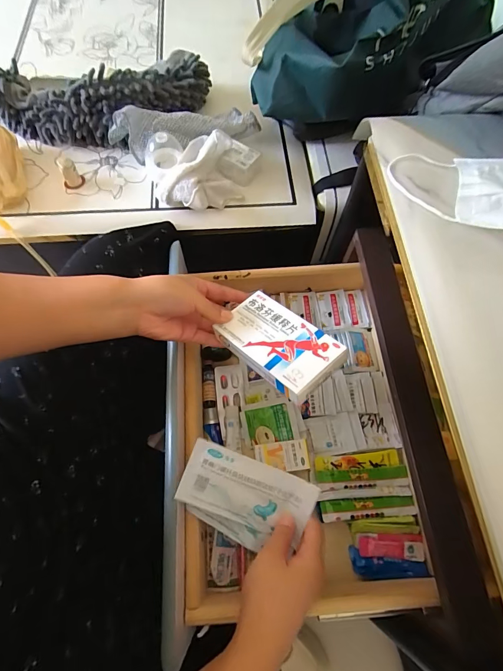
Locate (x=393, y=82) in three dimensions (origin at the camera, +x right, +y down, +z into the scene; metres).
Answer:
(0.179, -0.317, 0.458)

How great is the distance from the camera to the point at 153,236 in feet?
1.546

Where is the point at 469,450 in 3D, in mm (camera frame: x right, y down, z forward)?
(201, 107, 320)

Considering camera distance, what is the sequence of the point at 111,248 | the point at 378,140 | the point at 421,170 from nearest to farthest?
the point at 421,170 < the point at 378,140 < the point at 111,248

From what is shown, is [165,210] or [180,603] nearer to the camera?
[180,603]

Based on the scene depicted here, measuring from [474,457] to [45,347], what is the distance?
1.371 feet

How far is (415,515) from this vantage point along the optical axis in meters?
0.417

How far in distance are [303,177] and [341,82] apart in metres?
0.132

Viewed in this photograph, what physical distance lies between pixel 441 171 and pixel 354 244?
0.529 feet

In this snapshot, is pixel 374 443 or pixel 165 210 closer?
pixel 374 443

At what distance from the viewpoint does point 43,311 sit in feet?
1.047

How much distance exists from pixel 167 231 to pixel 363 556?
18.82 inches

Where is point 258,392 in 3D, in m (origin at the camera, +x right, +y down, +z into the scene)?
(0.010, 0.081, 0.485)

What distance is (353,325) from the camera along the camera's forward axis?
0.530 metres

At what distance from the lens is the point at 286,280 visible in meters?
0.515

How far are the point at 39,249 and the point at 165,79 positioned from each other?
31.6 cm

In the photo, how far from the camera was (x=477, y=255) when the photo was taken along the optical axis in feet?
1.033

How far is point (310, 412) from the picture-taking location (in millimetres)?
474

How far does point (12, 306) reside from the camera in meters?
0.311

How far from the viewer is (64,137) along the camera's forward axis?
54.0cm

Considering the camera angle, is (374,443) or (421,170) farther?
(374,443)

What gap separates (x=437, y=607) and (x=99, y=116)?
2.451 feet

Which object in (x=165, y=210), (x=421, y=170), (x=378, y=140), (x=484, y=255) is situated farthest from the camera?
(x=165, y=210)
